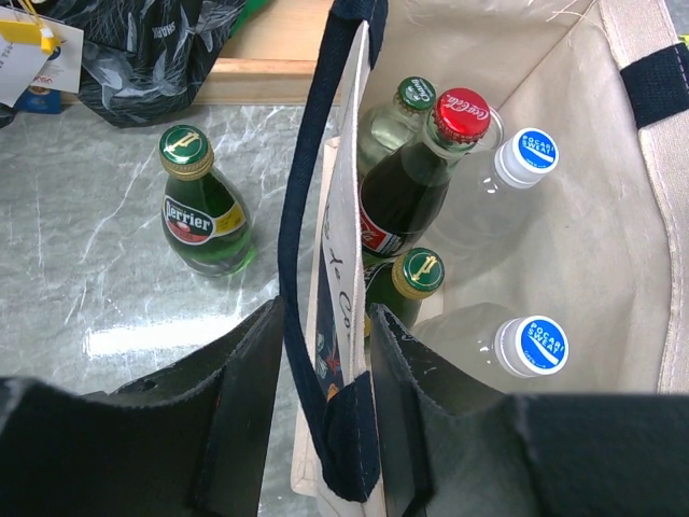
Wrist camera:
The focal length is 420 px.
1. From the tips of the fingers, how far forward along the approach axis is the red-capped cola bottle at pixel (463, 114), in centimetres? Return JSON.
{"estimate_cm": 9.5}
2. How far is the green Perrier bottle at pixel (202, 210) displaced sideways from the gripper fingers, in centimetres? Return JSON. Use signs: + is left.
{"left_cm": 8.7}
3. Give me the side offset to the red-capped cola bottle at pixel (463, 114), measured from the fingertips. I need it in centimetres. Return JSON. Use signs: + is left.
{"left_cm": -6.0}
